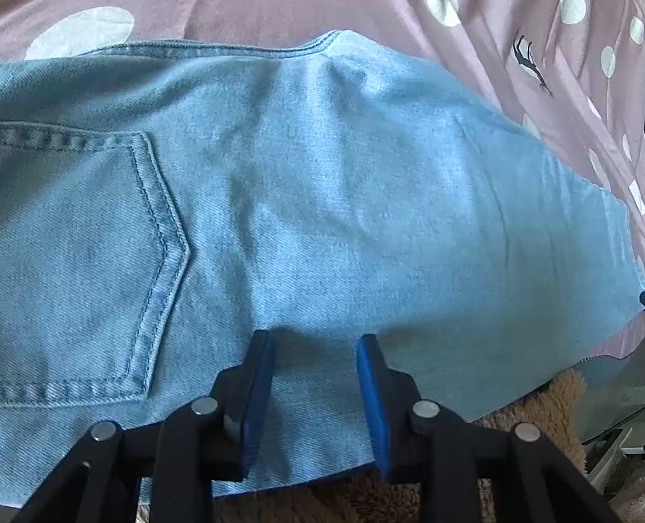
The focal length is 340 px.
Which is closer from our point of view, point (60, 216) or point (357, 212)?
point (60, 216)

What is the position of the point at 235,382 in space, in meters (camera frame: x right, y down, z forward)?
(-0.024, 0.033, 0.087)

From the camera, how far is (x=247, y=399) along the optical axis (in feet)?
0.264

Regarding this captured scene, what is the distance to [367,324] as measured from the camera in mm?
135

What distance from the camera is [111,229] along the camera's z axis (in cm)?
10.1

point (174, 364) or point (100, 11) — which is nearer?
point (174, 364)

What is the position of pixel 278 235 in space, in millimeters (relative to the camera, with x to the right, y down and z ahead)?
(-17, -10, 129)

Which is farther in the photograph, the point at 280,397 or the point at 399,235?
the point at 399,235

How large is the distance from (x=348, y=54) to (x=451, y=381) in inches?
6.93

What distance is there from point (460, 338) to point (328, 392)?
7.0cm

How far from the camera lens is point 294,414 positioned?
0.367 feet

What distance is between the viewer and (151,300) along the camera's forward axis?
102 mm

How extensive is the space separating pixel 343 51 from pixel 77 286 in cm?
17.1

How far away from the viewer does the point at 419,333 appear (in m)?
0.142

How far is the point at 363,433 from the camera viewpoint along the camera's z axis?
119 mm

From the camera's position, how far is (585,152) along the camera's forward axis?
34.1 cm

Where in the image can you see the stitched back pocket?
(51, 261)

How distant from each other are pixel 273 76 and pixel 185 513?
0.559 feet
